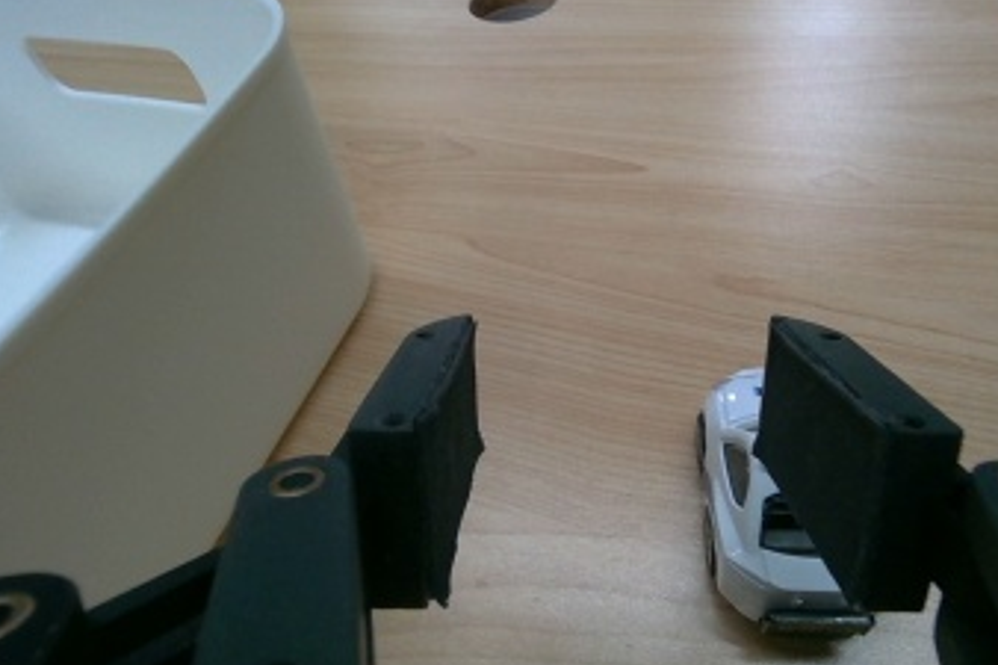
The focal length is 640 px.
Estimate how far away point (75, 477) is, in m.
0.121
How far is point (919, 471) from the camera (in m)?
0.070
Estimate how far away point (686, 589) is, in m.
0.156
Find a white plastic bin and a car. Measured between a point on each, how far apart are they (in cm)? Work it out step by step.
White plastic bin: at (155, 273), depth ≈ 12.7 cm
Car: at (769, 571), depth ≈ 13.0 cm
Difference across the image ≈ 13.7 cm
Depth difference = 13.0 - 12.7 = 0.3 cm
Total distance = sqrt(difference across the image^2 + depth difference^2) = sqrt(13.7^2 + 0.3^2) = 13.7 cm
